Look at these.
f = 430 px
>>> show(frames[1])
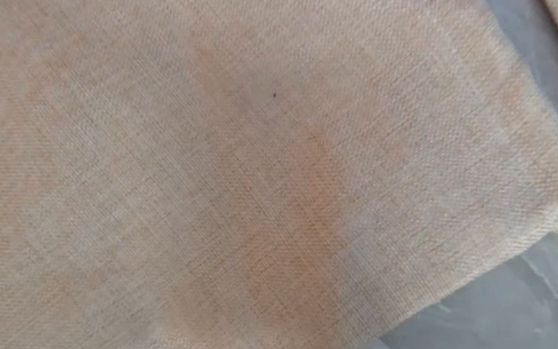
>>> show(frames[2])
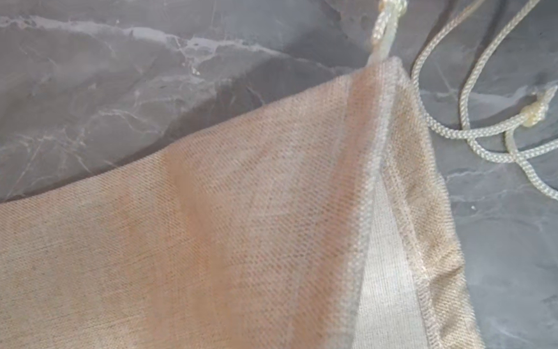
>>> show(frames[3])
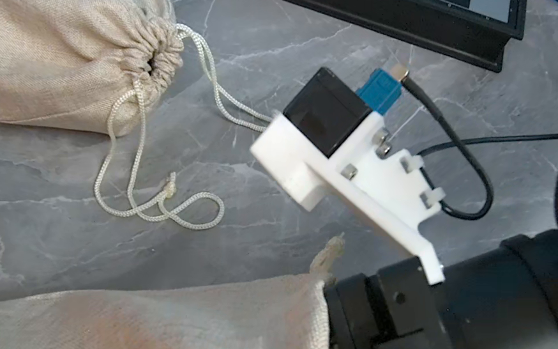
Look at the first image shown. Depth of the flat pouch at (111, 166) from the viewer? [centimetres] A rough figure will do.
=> 14
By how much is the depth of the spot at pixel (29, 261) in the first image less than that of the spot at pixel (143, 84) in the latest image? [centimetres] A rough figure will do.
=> 17
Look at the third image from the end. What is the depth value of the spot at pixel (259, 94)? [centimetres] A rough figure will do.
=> 14
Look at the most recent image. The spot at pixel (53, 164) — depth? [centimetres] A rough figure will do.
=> 33
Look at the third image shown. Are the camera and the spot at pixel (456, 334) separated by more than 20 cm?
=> No
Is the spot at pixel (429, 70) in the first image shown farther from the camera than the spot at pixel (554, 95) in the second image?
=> No
